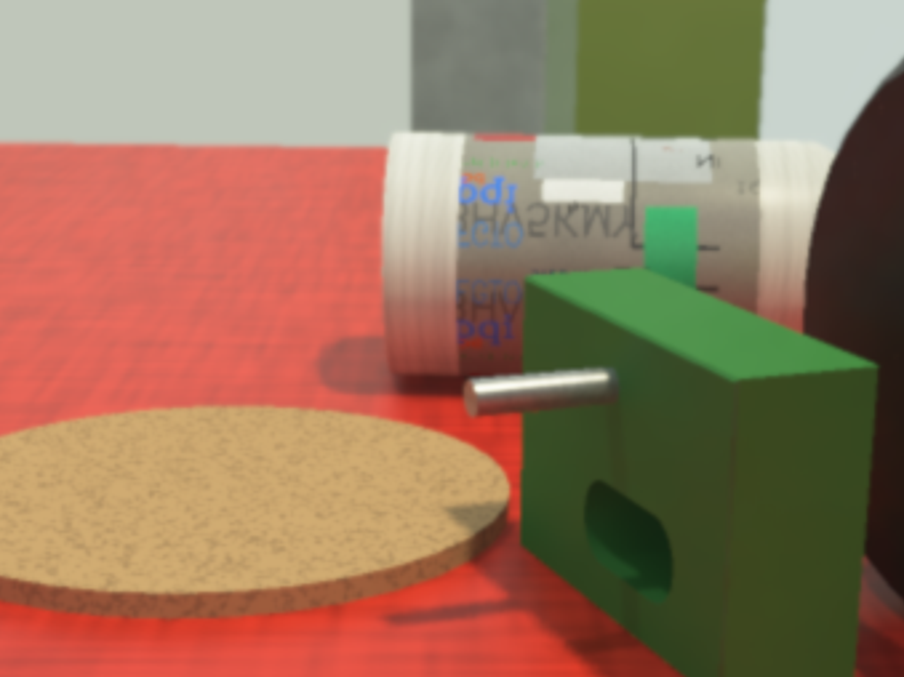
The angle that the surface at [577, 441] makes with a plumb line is 0 deg.
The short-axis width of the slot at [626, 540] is 13 mm.
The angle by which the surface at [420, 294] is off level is 83 deg.
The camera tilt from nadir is 77 deg.
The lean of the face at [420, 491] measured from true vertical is 90 deg.
